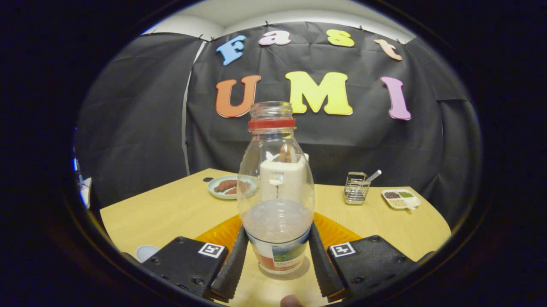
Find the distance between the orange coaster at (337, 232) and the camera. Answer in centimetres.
9.4 centimetres
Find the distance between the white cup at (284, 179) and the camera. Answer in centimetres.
8.9 centimetres
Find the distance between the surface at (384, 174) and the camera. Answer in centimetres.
56.0 centimetres
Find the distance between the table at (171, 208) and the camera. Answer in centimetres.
36.3 centimetres
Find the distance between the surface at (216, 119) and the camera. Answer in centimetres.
84.0 centimetres
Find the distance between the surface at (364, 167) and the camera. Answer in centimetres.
59.4 centimetres
